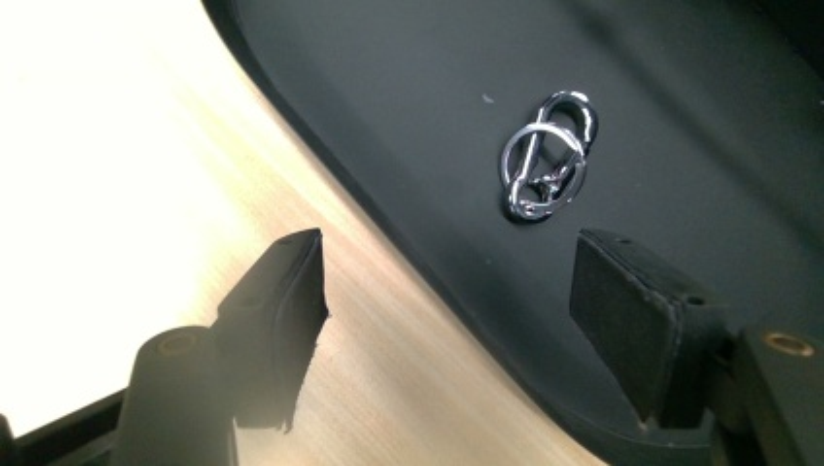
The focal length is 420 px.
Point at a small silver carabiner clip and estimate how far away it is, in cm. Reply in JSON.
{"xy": [556, 187], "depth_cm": 15.6}
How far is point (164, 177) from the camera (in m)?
0.162
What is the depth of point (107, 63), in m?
0.163
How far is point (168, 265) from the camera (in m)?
0.163
